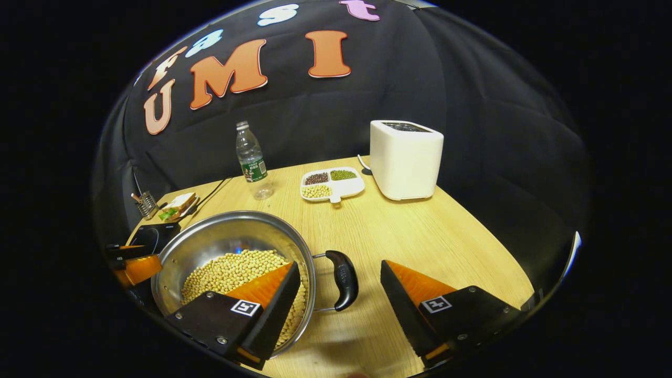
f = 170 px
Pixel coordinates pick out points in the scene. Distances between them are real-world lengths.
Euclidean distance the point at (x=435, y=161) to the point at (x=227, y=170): 771 millimeters.
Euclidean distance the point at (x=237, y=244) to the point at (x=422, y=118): 849 millimeters.
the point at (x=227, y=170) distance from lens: 635 millimeters.
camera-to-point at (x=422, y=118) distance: 639 millimeters.
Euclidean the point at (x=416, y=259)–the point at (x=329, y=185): 275 millimeters.
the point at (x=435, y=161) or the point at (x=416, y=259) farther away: The point at (x=435, y=161).
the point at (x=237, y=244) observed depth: 241 millimeters.
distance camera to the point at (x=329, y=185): 415 millimeters.
